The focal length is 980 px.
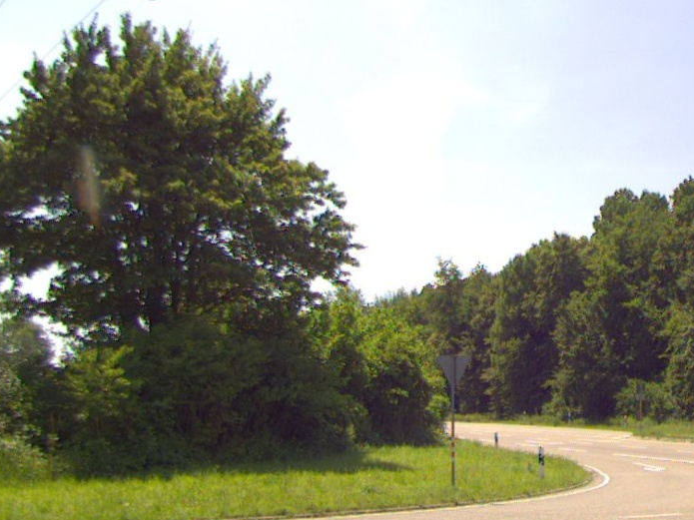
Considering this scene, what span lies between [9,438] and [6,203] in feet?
26.3

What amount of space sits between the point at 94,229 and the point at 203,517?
13.5m

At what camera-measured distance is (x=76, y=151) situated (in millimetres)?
26395

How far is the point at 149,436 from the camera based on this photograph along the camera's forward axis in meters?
22.0

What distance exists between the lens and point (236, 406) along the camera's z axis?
82.1ft

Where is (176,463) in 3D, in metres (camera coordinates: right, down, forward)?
(-3.61, 4.23, 21.76)

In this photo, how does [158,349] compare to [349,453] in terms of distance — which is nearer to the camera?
[158,349]

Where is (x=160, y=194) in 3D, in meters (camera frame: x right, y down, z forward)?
(-4.48, -1.49, 26.12)

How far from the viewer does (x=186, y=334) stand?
2379cm

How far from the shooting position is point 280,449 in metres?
24.8

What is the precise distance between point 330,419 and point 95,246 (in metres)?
7.93

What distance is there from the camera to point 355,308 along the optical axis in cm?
3910

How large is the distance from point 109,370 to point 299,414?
21.5 feet

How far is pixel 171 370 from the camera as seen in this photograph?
23494 mm

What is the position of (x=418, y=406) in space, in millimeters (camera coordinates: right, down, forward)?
(3053, 5979, 41729)

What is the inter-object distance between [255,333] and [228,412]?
3.73m

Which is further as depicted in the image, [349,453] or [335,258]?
[335,258]

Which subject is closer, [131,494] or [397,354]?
[131,494]

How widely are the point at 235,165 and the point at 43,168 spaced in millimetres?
5230

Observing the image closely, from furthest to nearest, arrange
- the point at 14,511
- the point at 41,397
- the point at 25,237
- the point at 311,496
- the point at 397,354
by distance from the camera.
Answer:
the point at 397,354
the point at 25,237
the point at 41,397
the point at 311,496
the point at 14,511

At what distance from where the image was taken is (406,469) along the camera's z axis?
2184cm

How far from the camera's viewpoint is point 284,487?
18.9 metres

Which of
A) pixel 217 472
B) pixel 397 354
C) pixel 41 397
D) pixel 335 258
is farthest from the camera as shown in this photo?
pixel 397 354
